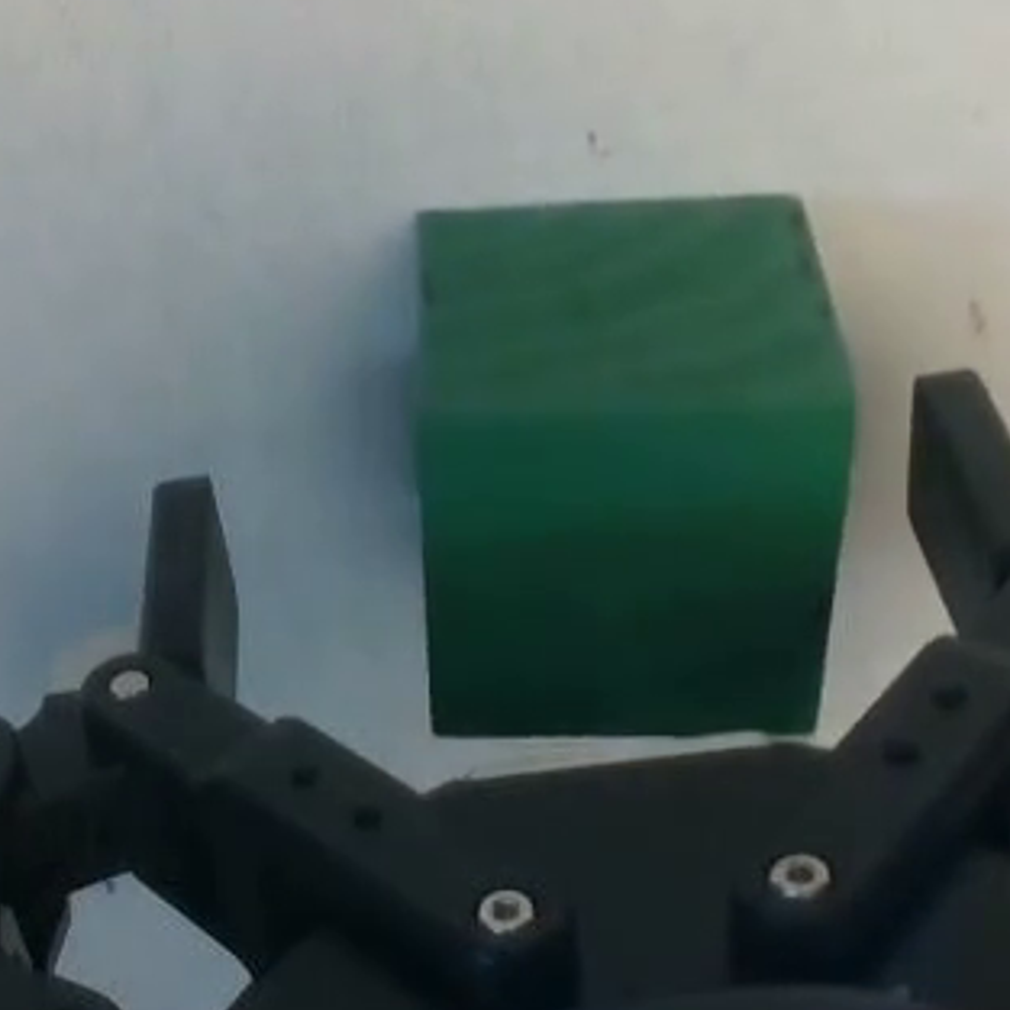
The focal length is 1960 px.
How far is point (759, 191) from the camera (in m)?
0.253
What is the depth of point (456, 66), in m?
0.245
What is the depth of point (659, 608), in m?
0.226
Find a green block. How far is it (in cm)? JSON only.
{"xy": [634, 388], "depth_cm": 21.4}
